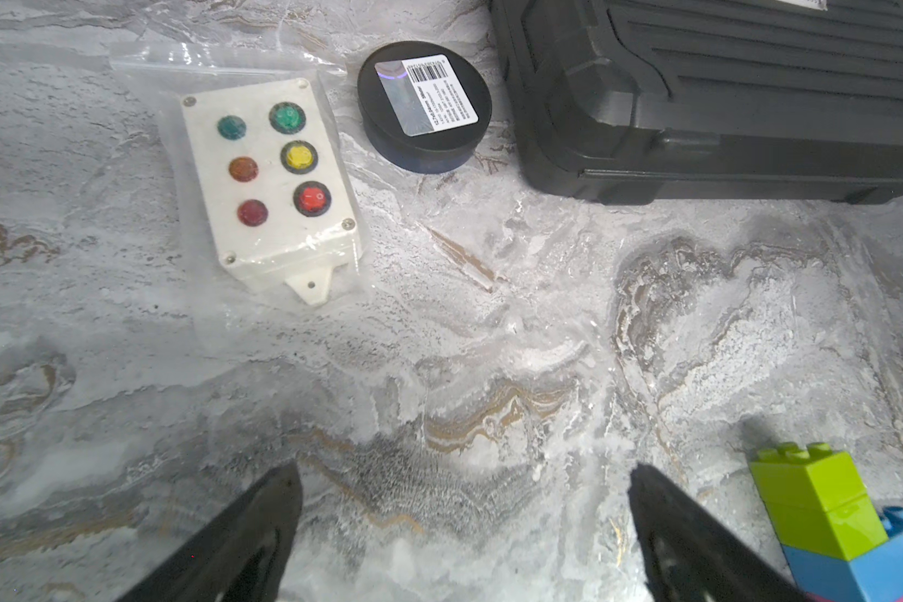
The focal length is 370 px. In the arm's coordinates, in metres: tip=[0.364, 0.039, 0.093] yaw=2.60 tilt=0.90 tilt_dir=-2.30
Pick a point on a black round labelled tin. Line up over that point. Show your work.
Black round labelled tin: at (434, 152)
Going straight down, the gripper lands at: (425, 472)
Offset right in the picture ≈ -0.004 m
Offset up in the picture ≈ 0.158 m
Picture right, in the arm's axes = (cos(yaw), sin(yaw)) = (cos(2.60), sin(2.60)) = (-0.857, 0.516)
Picture up, in the arm's axes = (-sin(yaw), cos(yaw)) = (-0.516, -0.857)
Move = offset right × picture right + offset up × picture up = -0.004 × (-0.857, 0.516) + 0.158 × (-0.516, -0.857) = (-0.078, -0.137) m
New position = tip + move = (0.364, 0.039) + (-0.078, -0.137) = (0.286, -0.098) m
Length of the move = √((-0.078)² + (-0.137)²) = 0.158 m
Lined up before moving (within 0.02 m)? 0.158 ≥ 0.02, so no
